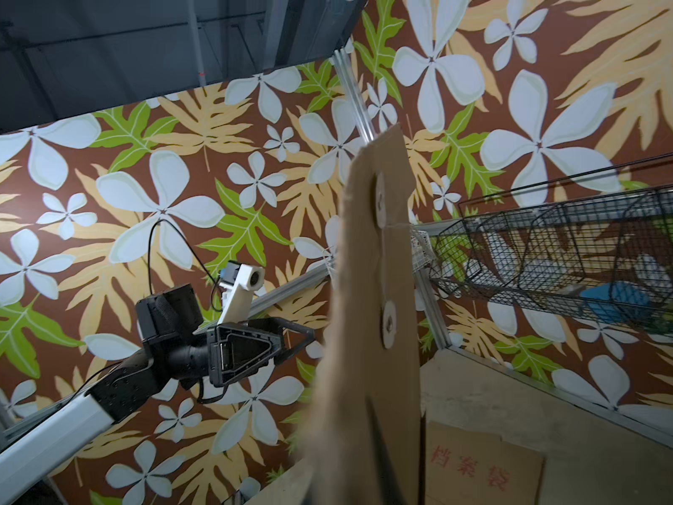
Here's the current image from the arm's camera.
In the comparison between point column 138, row 256 and point column 537, row 154, the closer to the camera is point column 537, row 154.
In the comparison between point column 595, row 75 and point column 25, row 195, the closer to the camera is point column 595, row 75.
In the comparison between point column 542, row 181 and point column 214, row 306, the closer to the camera is point column 542, row 181.
Point column 578, row 442 is at a depth of 496 millimetres.
Point column 595, row 75 and point column 542, row 181 are 159 millimetres apart.
Measured point to point, point column 214, row 306 and point column 578, row 442 are 815 millimetres apart.
